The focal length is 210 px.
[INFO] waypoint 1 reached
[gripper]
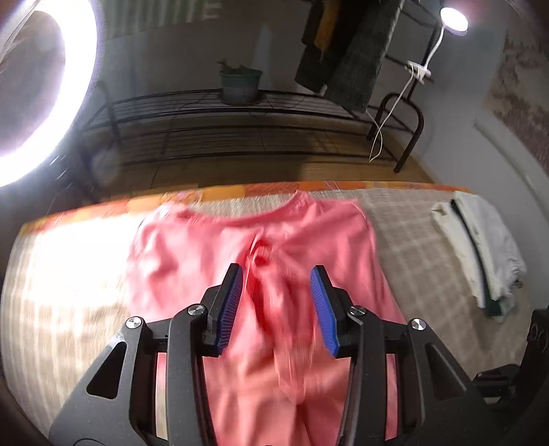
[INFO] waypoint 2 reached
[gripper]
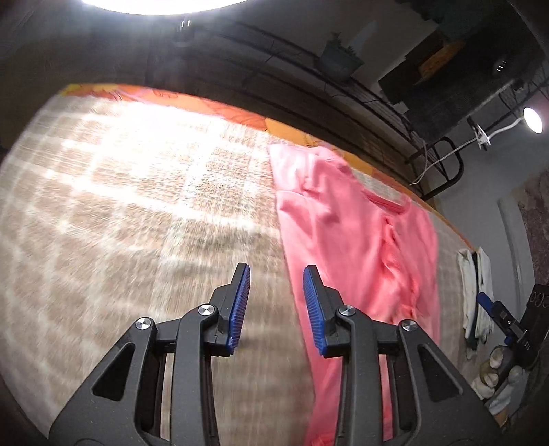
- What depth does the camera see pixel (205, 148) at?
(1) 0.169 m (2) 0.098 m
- (1) 0.169 m
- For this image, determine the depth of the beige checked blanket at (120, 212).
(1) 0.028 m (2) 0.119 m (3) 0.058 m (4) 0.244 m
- (2) 0.119 m
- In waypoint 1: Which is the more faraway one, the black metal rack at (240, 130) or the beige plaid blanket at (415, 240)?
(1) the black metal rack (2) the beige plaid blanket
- (1) the black metal rack
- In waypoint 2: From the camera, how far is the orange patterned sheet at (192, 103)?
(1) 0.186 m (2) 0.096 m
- (1) 0.186 m
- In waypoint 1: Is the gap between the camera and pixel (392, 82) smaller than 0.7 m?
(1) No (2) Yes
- (1) No
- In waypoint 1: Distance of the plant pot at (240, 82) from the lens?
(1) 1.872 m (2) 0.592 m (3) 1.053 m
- (2) 0.592 m
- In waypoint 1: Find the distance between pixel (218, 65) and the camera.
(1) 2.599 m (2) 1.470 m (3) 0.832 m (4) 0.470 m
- (3) 0.832 m
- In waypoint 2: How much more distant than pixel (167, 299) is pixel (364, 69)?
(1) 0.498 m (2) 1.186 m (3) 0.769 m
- (3) 0.769 m
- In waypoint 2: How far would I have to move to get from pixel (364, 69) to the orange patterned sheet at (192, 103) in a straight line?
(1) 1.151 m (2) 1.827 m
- (1) 1.151 m
